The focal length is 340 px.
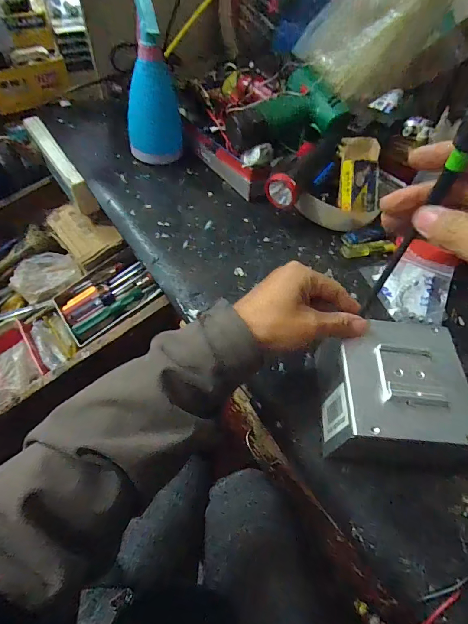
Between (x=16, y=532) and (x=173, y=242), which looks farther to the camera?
(x=173, y=242)

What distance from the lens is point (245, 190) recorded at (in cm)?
51.2

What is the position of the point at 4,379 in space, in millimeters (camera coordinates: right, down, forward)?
(-322, 95, 481)

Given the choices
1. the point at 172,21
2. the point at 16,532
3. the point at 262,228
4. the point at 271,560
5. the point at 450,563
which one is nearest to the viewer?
the point at 16,532

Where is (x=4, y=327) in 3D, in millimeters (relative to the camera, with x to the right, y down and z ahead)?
(-341, 23, 508)

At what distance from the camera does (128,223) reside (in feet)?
1.590

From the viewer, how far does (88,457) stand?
8.49 inches

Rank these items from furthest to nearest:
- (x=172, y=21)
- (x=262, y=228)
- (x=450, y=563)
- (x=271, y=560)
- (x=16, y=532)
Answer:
(x=172, y=21) > (x=262, y=228) > (x=271, y=560) > (x=450, y=563) > (x=16, y=532)

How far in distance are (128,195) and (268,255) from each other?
0.766 ft

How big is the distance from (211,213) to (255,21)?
1.425 ft

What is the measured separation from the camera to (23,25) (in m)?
0.587

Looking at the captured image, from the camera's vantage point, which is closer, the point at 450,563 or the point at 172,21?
the point at 450,563

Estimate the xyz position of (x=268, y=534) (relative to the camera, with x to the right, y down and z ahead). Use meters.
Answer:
(0.041, 0.264, 0.405)

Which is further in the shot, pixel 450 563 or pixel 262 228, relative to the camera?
pixel 262 228

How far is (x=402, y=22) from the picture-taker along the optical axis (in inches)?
18.42

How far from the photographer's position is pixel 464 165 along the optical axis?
0.197m

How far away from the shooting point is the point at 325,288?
0.955 feet

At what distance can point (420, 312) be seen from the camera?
0.409 m

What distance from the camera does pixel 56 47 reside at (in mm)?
638

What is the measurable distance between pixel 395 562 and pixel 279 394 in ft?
0.541

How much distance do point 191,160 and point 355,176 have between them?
26.7cm

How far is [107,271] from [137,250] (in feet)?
0.378

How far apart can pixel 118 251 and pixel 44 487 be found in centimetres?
41.3
